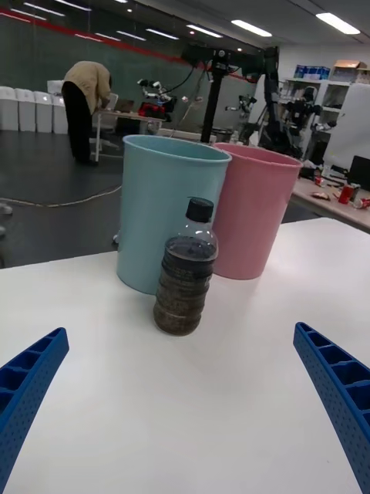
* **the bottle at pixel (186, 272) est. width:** 0.07 m
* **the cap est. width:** 0.03 m
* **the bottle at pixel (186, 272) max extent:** 0.19 m
